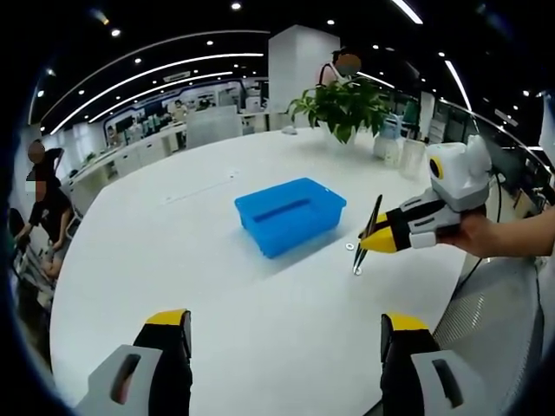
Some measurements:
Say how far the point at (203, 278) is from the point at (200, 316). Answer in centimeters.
They're about 6.5 cm apart.
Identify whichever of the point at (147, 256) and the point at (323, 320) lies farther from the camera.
It's the point at (147, 256).
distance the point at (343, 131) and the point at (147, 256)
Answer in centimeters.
Somewhere around 67.6 cm.
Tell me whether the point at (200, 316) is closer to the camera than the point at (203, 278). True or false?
true
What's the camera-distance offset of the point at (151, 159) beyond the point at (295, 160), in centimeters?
114.1 cm.
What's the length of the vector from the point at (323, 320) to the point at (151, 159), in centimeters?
Approximately 251.9 cm.
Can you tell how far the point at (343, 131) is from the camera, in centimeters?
Estimated at 56.6 cm.
